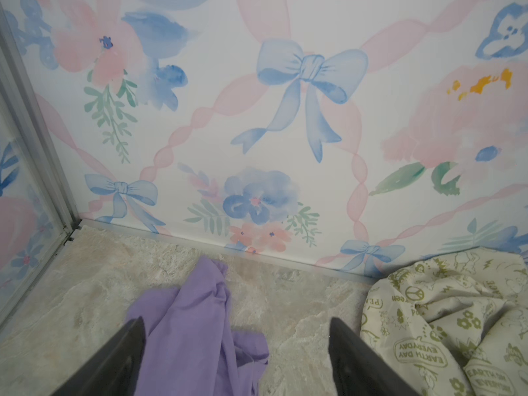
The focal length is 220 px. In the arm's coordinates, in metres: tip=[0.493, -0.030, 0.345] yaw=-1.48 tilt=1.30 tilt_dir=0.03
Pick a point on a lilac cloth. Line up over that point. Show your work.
Lilac cloth: pixel (201, 359)
Going straight down, the gripper lands: below the picture
Gap right in the picture ≈ 0.013 m
Gap up in the picture ≈ 0.062 m
Picture right, in the arm's axes = (cos(yaw), sin(yaw)) = (cos(-1.48), sin(-1.48)) = (0.091, -0.996)
Picture up, in the arm's axes = (-sin(yaw), cos(yaw)) = (0.996, 0.091)
Move = gap right × picture right + gap up × picture up = 0.013 × (0.091, -0.996) + 0.062 × (0.996, 0.091) = (0.063, -0.007) m
Target = tip + move = (0.493, -0.030) + (0.063, -0.007) = (0.556, -0.037) m
Distance to move = √(0.063² + (-0.007)²) = 0.063 m
Already lined up (within 0.02 m)? 0.063 ≥ 0.02, so no
